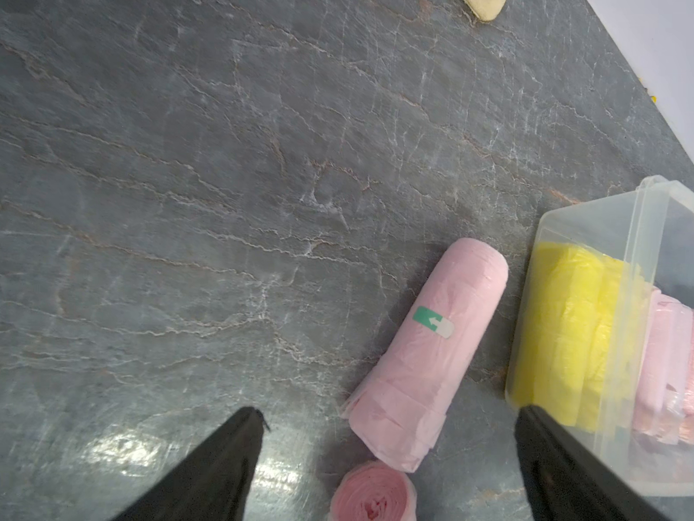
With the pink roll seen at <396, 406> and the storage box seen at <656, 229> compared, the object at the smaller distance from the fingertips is the pink roll.
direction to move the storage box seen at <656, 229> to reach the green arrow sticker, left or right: left
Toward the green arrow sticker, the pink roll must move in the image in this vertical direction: up.
